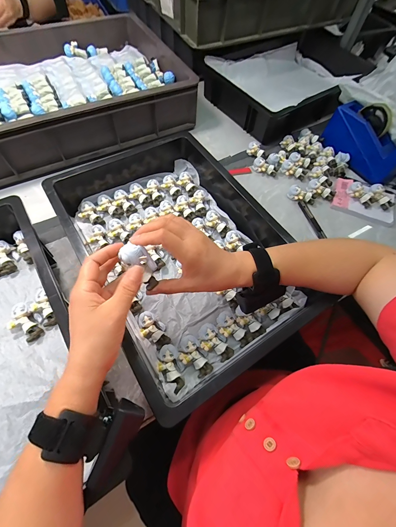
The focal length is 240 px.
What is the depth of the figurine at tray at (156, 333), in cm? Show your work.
Opposite edges: (139, 314), (170, 343)
Real size ≈ 7.0 cm
Apparent size = √((170 - 139)² + (343 - 314)²) = 42 px
Distance = focal length · real size / apparent size = 240 · 7.0 / 42 = 40.0 cm
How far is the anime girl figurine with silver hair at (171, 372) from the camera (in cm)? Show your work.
Opposite edges: (164, 344), (176, 395)
Real size ≈ 7.7 cm
Apparent size = √((176 - 164)² + (395 - 344)²) = 52 px
Distance = focal length · real size / apparent size = 240 · 7.7 / 52 = 35.5 cm
